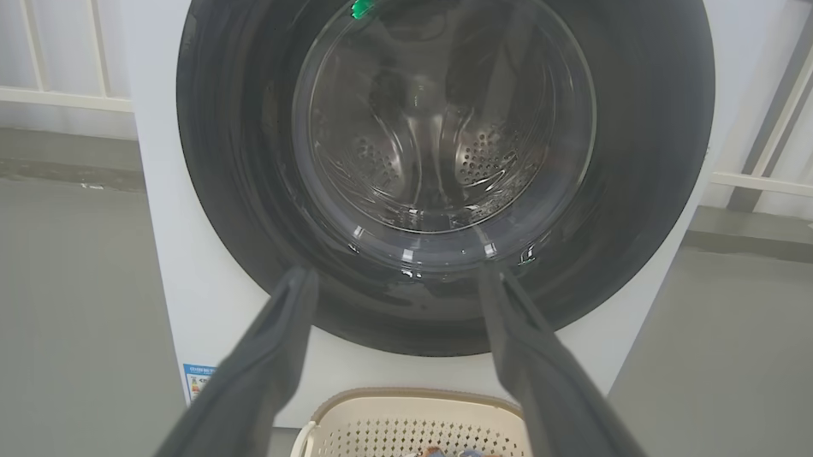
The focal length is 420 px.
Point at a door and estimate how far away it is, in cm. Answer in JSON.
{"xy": [659, 114], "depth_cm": 37.6}
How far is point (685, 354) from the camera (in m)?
0.899
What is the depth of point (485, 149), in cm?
46.9
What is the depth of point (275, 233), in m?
0.434
